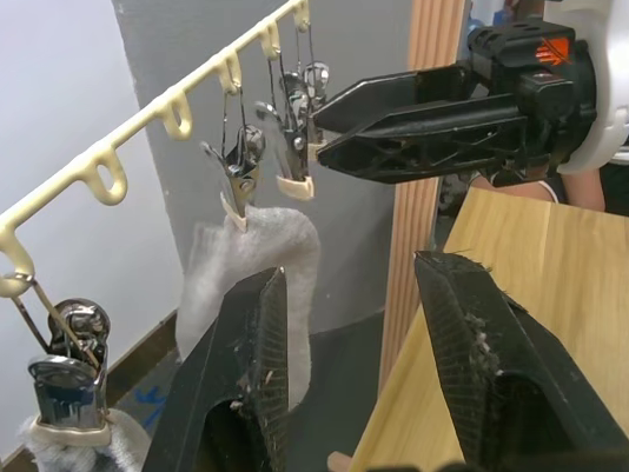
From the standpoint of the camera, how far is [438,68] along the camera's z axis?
199mm

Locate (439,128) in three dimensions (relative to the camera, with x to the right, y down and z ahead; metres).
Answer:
(0.042, -0.036, 0.155)

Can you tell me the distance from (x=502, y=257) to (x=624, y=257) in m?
0.126

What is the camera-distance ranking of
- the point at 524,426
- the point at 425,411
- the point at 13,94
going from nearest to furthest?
the point at 524,426 < the point at 425,411 < the point at 13,94

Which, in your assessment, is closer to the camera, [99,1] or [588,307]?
[588,307]

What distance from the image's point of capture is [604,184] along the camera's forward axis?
2.805ft

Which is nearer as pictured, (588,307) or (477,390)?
(477,390)

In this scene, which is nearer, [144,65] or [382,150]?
[382,150]

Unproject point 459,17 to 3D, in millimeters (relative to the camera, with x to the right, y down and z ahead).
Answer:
(126, -189, 398)

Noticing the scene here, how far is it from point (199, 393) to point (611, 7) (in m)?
0.173

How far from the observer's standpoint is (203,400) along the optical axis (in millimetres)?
65

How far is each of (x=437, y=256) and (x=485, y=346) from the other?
0.115ft

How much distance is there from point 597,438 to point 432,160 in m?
0.114

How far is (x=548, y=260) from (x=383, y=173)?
36.0 centimetres

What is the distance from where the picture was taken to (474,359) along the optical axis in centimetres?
7.0

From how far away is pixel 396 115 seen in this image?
15.9 cm

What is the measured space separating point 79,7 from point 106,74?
10.9 cm

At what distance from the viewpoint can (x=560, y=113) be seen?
0.155 metres

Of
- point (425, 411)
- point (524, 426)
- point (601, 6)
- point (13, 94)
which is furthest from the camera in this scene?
point (13, 94)

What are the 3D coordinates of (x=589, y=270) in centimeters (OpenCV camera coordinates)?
(26.9, 3.3, 44.2)

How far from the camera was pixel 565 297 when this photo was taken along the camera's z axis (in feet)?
1.355

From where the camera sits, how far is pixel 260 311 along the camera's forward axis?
8.2cm

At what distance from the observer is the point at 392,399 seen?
12.95 inches
